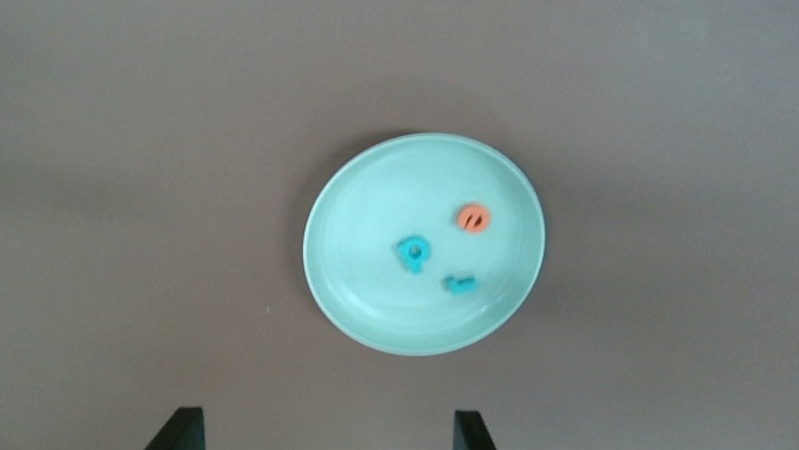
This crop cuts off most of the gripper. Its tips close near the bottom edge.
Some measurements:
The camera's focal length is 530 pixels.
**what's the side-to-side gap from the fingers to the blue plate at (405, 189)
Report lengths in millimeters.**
Right 44mm

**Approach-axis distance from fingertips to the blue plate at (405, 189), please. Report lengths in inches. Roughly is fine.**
11in

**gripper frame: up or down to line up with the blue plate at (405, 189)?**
Up

